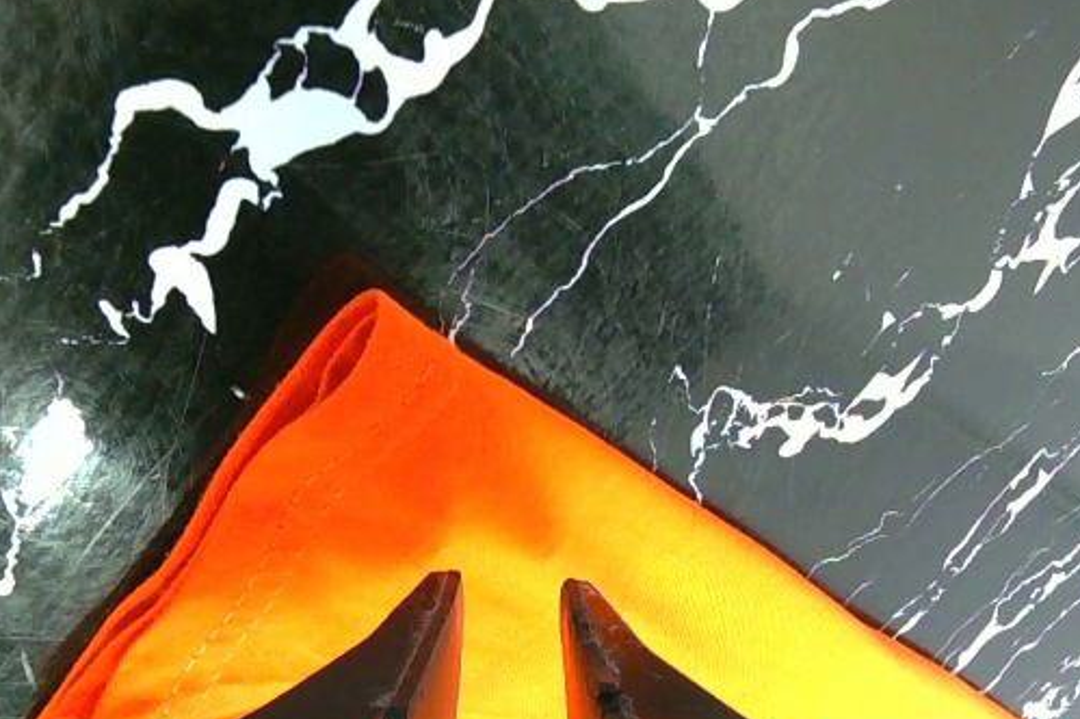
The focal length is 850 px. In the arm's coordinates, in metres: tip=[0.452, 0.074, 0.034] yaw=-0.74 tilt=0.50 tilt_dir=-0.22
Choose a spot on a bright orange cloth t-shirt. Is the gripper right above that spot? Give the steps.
Bright orange cloth t-shirt: at (394, 464)
Where the gripper would land: (469, 531)
Gap right in the image ≈ -0.013 m
Gap up in the image ≈ 0.019 m
Image right, in the arm's axes = (cos(yaw), sin(yaw)) = (cos(-0.74), sin(-0.74)) = (0.738, -0.674)
Image up, in the arm's axes = (-sin(yaw), cos(yaw)) = (0.674, 0.738)
Move = gap right × image right + gap up × image up = -0.013 × (0.738, -0.674) + 0.019 × (0.674, 0.738) = (0.003, 0.023) m
Target = tip + move = (0.452, 0.074) + (0.003, 0.023) = (0.455, 0.097) m
Distance to move = √(0.003² + 0.023²) = 0.023 m
Lined up (within 0.02 m)? 0.023 ≥ 0.02, so no
